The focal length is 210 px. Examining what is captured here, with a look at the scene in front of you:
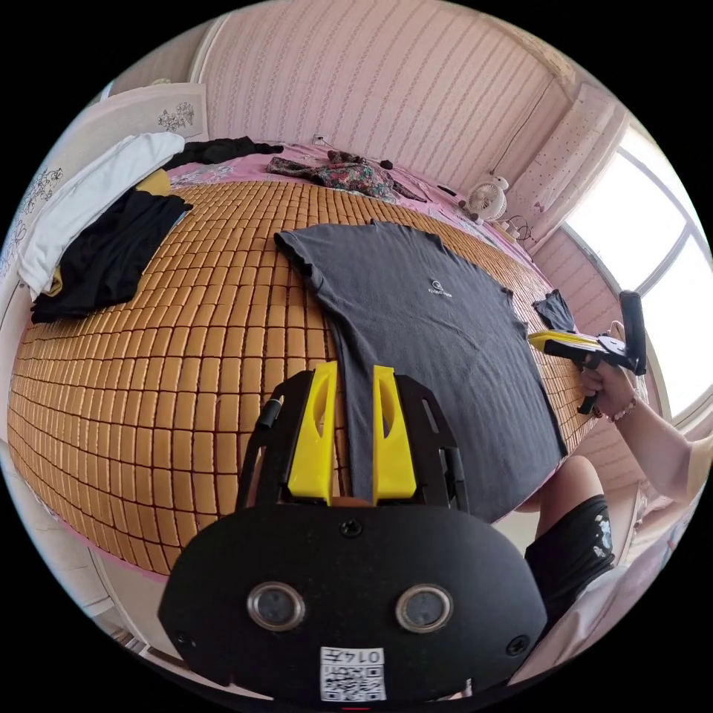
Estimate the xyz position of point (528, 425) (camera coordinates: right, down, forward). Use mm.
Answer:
(360, 133, 344)

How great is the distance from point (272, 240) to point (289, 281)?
132 mm

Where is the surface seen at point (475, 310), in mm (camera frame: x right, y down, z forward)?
(294, -132, 468)

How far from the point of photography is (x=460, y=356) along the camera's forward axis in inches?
14.20

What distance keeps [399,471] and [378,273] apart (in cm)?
40.3

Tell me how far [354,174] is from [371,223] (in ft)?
1.088

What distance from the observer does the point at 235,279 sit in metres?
0.297

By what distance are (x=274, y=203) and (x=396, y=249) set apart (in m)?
0.362

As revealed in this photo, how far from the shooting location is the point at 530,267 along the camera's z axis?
104.6 cm

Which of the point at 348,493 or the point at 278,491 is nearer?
the point at 278,491

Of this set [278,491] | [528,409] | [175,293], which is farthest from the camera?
[528,409]

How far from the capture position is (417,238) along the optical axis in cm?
55.3

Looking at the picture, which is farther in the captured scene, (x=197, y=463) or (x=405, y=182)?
(x=405, y=182)

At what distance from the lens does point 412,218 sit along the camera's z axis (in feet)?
2.132

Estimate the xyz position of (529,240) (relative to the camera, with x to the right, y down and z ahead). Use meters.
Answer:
(1.690, -1.207, 1.423)

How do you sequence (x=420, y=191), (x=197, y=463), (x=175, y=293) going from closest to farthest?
(x=197, y=463) < (x=175, y=293) < (x=420, y=191)

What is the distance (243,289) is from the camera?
29.3cm

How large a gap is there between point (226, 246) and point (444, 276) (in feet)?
1.696

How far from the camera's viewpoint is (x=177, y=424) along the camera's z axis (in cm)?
18.1

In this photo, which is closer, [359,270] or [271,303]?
[271,303]

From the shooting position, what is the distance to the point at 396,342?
327 mm

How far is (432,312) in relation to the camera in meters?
0.400

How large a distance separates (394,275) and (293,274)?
8.33 inches
